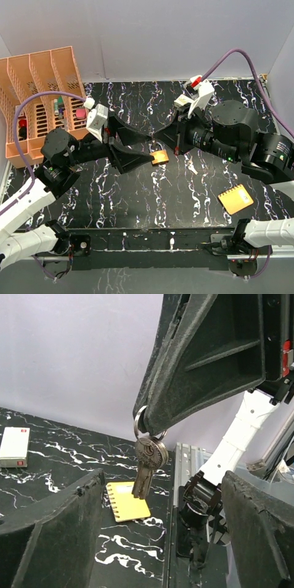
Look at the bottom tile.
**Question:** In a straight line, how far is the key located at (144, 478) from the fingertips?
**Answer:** Roughly 1.1 centimeters.

